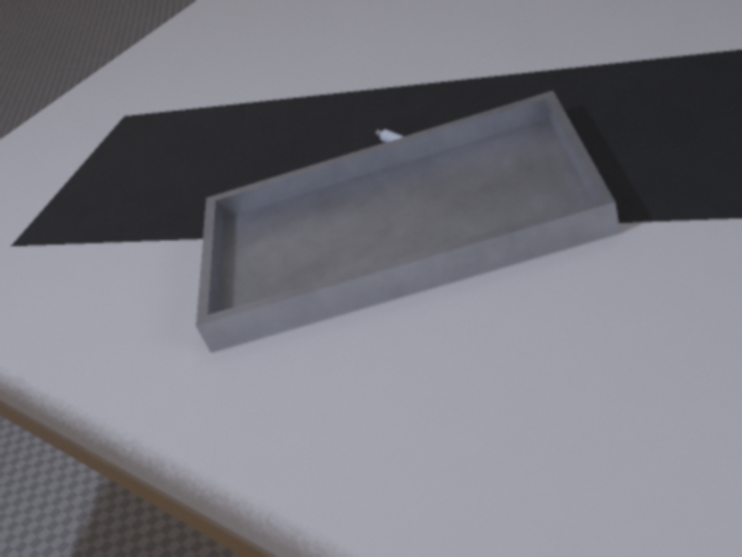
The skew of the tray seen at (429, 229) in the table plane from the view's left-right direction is 6 degrees.
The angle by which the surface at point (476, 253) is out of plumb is 0 degrees.
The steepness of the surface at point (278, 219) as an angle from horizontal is 0 degrees.
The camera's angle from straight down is 53 degrees.
